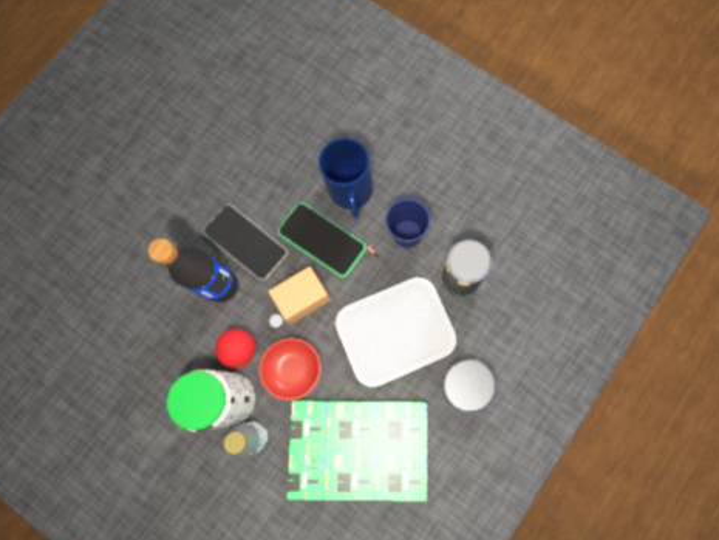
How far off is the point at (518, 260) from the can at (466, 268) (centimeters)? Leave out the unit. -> 16.7
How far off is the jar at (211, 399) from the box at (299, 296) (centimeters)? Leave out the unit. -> 21.2
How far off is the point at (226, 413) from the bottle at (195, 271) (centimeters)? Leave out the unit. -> 20.4
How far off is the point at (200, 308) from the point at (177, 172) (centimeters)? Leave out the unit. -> 25.4
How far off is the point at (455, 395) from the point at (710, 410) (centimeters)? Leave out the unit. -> 123.2
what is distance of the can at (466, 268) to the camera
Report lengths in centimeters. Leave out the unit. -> 77.9
